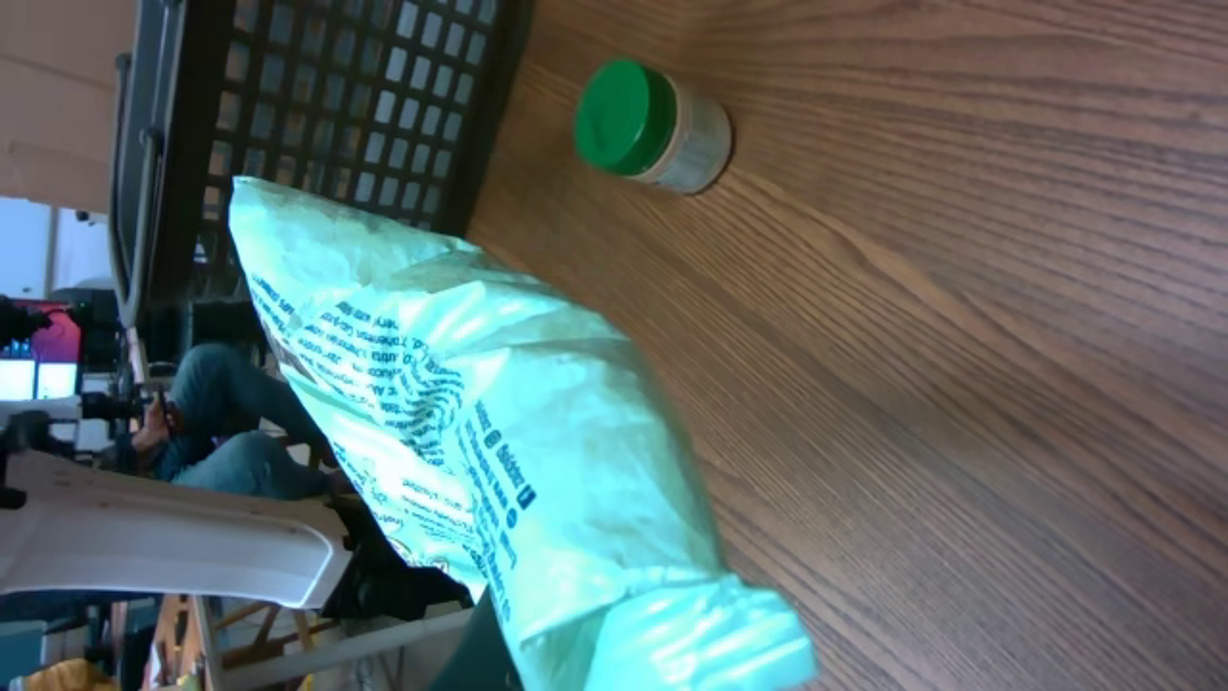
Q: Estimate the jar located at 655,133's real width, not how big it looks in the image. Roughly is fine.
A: It measures about 6cm.
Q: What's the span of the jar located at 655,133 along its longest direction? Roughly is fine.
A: 10cm end to end.
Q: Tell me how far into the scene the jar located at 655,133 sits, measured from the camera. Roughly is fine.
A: Maybe 36cm.
